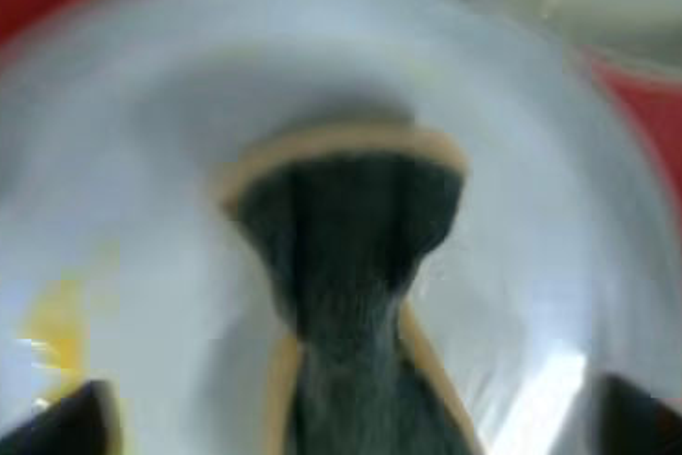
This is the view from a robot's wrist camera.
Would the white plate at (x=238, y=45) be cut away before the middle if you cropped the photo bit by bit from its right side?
no
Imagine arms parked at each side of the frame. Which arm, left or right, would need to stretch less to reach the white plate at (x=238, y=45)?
left
